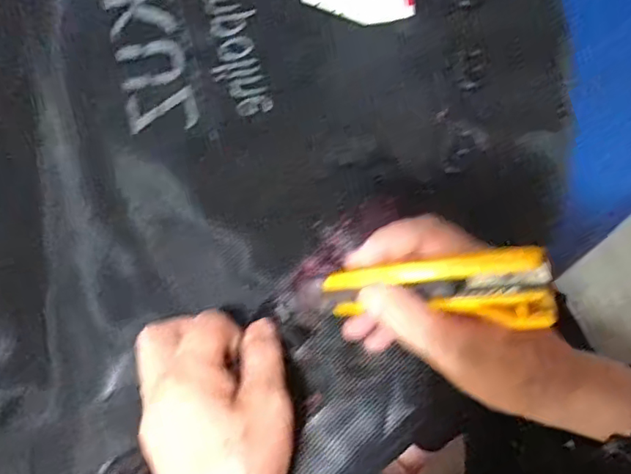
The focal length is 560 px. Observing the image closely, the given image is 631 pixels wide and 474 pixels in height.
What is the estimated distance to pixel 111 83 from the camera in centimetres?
44.4

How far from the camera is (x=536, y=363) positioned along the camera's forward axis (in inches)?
11.70

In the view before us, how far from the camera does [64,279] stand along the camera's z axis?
392mm

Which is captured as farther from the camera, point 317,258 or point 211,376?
point 317,258

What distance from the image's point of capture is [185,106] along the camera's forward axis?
43.5 centimetres

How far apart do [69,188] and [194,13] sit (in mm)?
177

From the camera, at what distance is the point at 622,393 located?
0.303 m

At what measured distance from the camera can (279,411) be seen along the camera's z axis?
29.7 cm

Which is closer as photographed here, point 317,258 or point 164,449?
point 164,449

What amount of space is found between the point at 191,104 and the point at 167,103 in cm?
1.8

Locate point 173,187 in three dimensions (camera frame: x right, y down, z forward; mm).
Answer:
(-102, -36, 413)

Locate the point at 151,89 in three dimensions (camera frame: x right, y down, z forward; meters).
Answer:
(-0.126, -0.113, 0.441)

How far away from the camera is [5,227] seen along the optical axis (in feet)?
1.328

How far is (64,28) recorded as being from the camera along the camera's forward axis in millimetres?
471

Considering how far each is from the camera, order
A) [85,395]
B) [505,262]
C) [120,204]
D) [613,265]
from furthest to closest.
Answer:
[613,265], [120,204], [85,395], [505,262]

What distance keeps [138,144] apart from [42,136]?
0.239 ft

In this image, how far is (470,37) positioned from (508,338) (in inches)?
10.79

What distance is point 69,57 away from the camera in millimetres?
459

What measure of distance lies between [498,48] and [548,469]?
373 mm

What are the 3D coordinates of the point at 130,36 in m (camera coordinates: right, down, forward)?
(-0.148, -0.161, 0.462)

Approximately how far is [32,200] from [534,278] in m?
0.342

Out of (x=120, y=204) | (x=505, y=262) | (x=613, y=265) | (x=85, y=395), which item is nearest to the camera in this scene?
(x=505, y=262)
